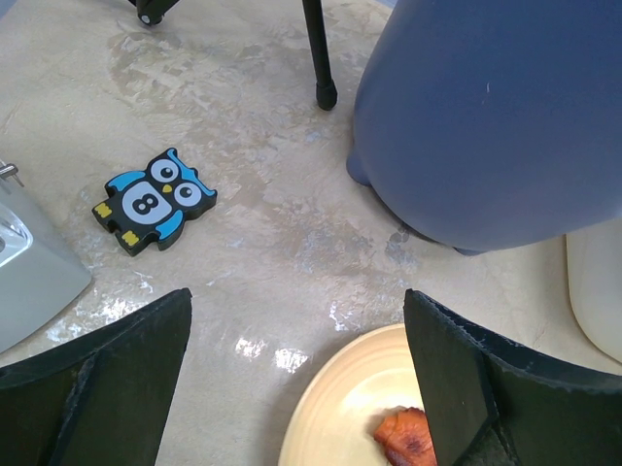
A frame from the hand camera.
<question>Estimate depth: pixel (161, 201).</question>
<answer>Roughly 9.8 in from the viewpoint.</answer>
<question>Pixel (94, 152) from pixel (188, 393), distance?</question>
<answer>Estimated: 7.0 in.</answer>
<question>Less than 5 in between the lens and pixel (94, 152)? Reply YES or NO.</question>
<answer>NO</answer>
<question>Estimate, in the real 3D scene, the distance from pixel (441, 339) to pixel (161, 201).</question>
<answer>approx 8.1 in</answer>
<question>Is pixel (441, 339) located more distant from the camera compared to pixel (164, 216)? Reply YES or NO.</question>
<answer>NO</answer>
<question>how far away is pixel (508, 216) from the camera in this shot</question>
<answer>Roughly 9.1 in.</answer>
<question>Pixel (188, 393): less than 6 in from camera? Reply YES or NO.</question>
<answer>NO</answer>
